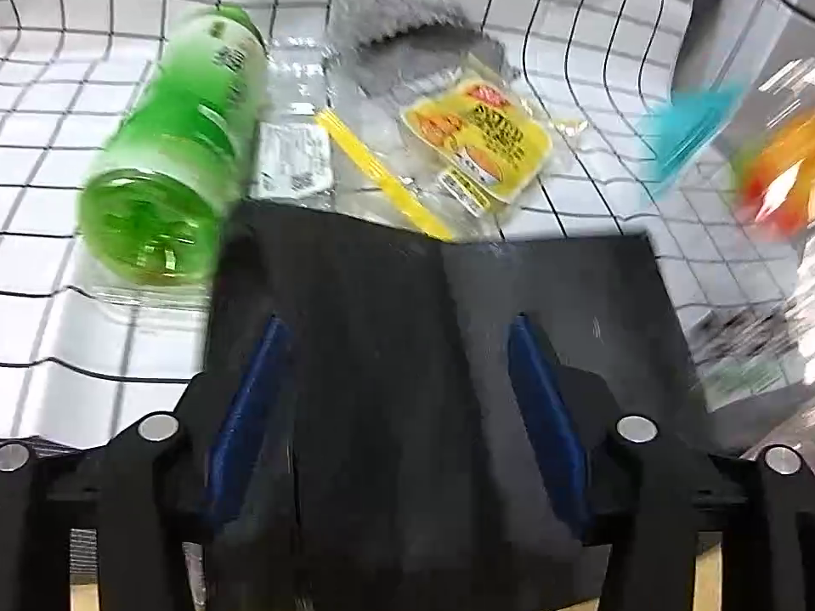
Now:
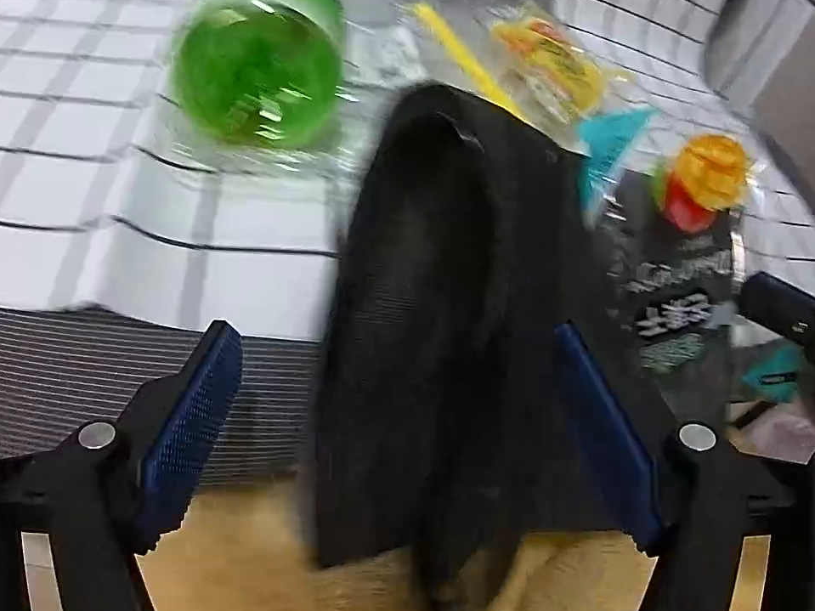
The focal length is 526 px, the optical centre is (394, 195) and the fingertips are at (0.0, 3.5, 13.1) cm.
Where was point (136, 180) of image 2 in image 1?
[65, 319]
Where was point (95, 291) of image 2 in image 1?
[36, 423]
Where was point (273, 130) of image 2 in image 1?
[173, 271]
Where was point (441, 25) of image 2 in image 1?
[342, 127]
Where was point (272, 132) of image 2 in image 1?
[173, 272]
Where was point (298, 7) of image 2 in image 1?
[166, 169]
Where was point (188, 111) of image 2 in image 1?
[105, 255]
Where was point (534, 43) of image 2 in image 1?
[462, 117]
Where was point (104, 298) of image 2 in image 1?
[42, 430]
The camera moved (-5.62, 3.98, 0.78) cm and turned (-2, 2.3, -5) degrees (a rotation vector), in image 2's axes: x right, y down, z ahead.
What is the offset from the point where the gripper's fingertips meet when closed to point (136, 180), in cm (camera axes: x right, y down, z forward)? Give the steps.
In image 1: (65, 319)
Lens distortion: too large to triangulate
Depth by eye ≈ 17.9 cm
Right of the camera ≈ -9.6 cm
Down from the camera ≈ -0.6 cm
Offset = (right, down, depth) − fingertips = (-9.6, -0.6, 17.9) − (0.0, 3.5, 13.1) = (-9.6, -4.1, 4.8) cm
If I closed now, would that point be between the fingertips? no
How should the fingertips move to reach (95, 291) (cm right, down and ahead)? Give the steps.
In image 1: (36, 423)
Lens distortion: too large to triangulate
Depth by eye ≈ 14.2 cm
Right of the camera ≈ -9.3 cm
Down from the camera ≈ 3.0 cm
Offset = (right, down, depth) − fingertips = (-9.3, 3.0, 14.2) − (0.0, 3.5, 13.1) = (-9.3, -0.5, 1.1) cm
If I closed now, would that point be between the fingertips? no
